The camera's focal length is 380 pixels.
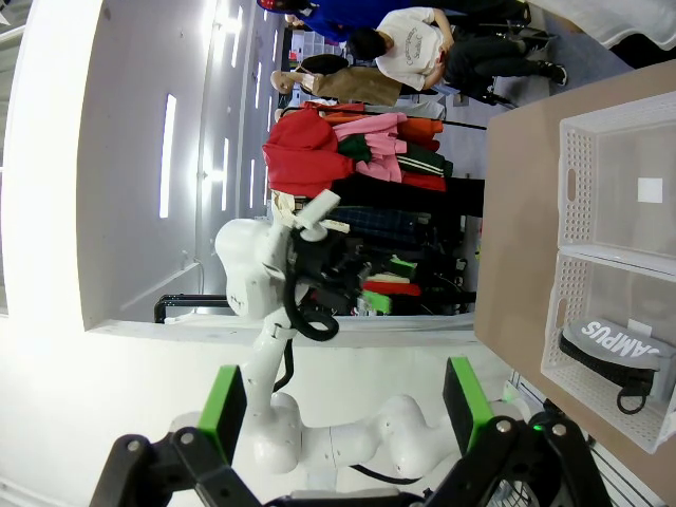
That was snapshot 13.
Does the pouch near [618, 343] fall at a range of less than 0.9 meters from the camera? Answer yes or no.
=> yes
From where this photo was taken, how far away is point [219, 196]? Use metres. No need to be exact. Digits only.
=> 4.5
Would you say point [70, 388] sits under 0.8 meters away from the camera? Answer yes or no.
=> no
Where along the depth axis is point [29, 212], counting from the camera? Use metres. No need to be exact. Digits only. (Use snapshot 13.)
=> 1.6
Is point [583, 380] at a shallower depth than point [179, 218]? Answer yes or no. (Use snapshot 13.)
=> yes
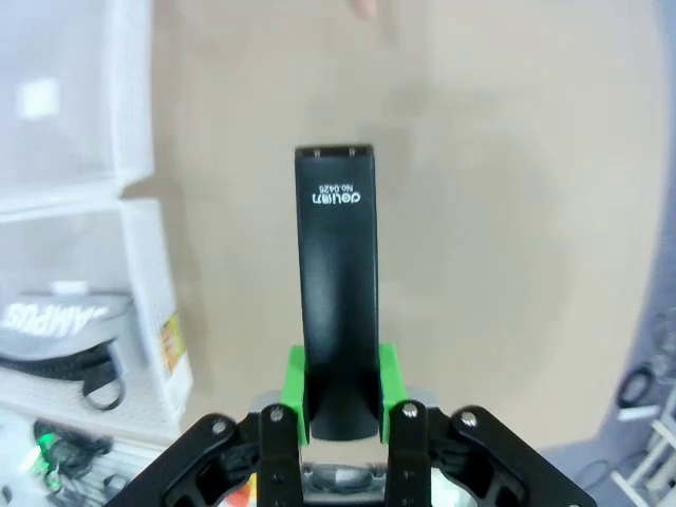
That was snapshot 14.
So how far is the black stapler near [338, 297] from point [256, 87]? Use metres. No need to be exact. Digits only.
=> 0.2
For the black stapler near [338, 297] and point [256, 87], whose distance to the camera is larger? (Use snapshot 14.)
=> point [256, 87]
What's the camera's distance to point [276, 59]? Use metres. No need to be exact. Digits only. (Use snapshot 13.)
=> 6.3
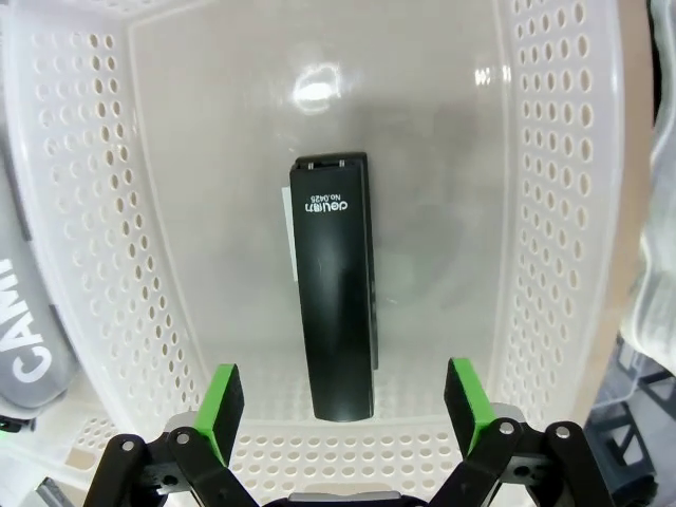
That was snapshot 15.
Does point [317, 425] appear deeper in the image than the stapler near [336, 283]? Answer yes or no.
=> yes
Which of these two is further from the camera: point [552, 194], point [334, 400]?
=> point [334, 400]
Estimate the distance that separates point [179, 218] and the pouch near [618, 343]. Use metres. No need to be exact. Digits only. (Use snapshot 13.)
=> 3.5
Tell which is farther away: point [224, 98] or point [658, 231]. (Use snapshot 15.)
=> point [658, 231]
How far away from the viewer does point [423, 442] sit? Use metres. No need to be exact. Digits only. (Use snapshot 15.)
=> 0.2
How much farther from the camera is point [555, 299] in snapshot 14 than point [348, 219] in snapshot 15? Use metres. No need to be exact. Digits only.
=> 0.2
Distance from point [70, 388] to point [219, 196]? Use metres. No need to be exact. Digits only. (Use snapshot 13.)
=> 3.1
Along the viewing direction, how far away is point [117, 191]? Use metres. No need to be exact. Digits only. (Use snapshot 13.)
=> 2.1
